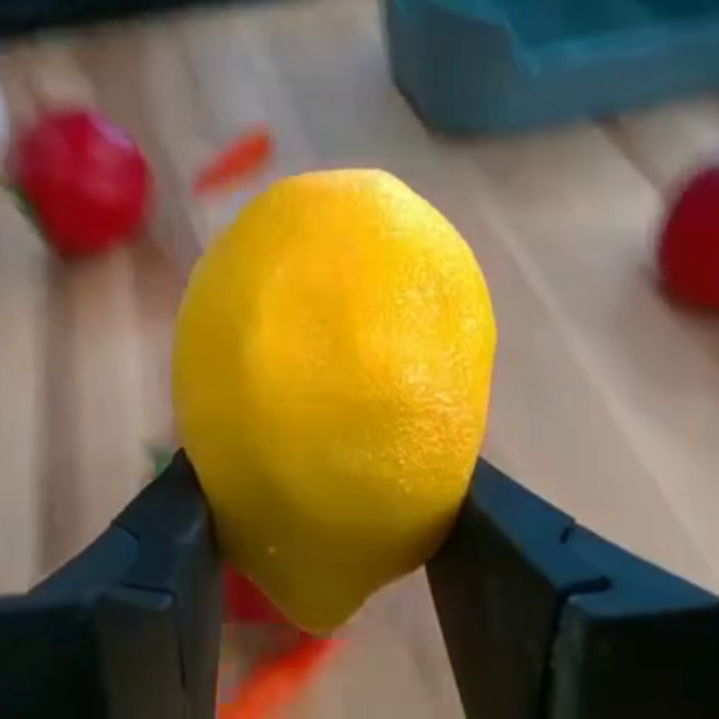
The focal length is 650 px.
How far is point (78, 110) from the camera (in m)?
0.29
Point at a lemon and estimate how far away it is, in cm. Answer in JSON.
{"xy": [336, 336], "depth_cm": 7.7}
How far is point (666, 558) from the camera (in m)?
0.21
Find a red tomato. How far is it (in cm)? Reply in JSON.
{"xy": [82, 178], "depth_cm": 28.1}
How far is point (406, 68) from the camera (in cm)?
36.6
